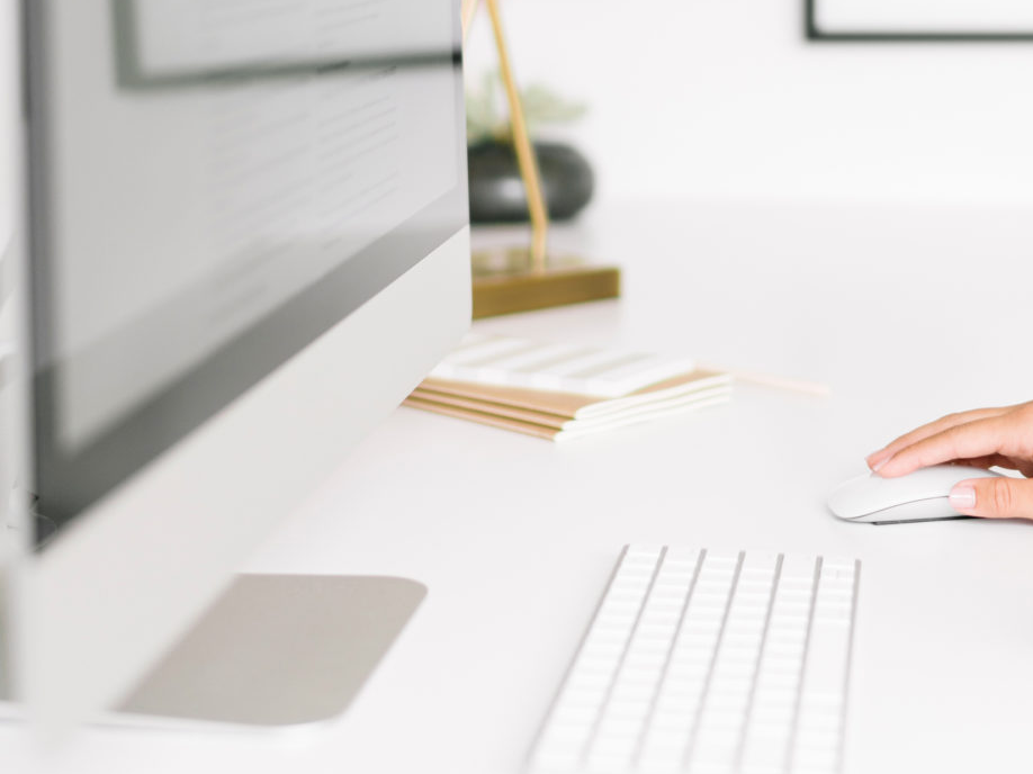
The white wireless keyboard — depth? Approximately 94.8 cm.
